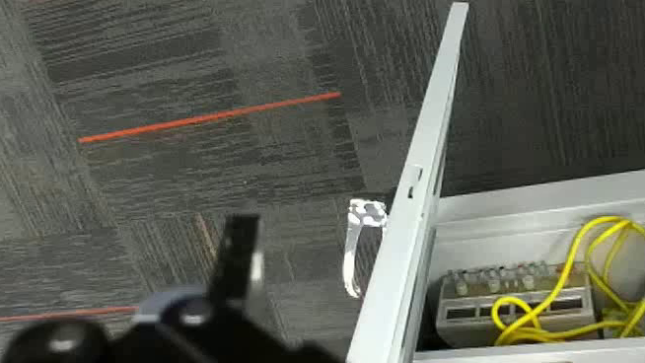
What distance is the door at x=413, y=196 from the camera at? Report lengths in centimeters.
About 62.1cm from the camera.

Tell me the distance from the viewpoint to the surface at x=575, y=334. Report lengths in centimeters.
Roughly 128.3cm.

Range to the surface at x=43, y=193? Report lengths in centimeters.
169.8cm.

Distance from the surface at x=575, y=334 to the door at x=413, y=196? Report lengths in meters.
They're about 0.799m apart.

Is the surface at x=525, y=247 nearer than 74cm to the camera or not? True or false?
False

